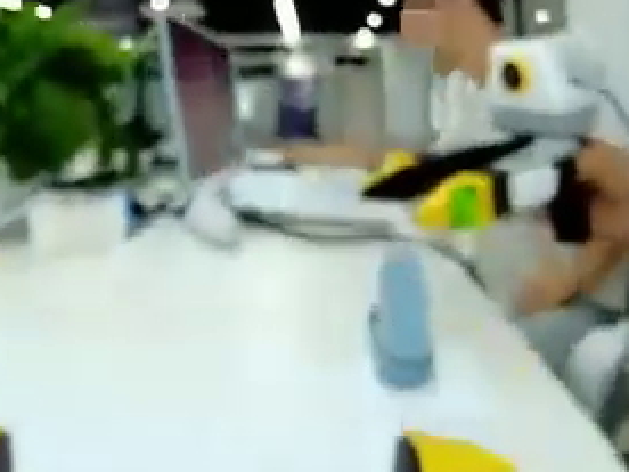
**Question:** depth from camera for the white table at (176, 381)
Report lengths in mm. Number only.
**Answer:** 212

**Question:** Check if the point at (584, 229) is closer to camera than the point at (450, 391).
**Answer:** no

